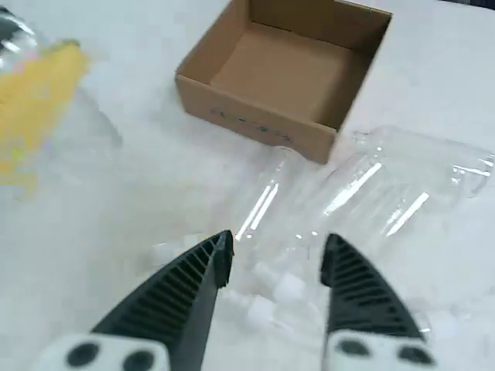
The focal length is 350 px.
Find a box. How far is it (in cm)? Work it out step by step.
Position in the image: (286, 69)
Endpoints: (207, 30), (358, 90)
Apparent size = √((358 − 207)² + (90 − 30)²) = 162 px
Actual size ≈ 16.5 cm
Distance = focal length × actual size ÷ apparent size = 350 × 16.5 ÷ 162 = 35.6 cm
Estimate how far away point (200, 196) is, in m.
0.314
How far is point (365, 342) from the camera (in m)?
0.076
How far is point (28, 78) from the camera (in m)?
0.128
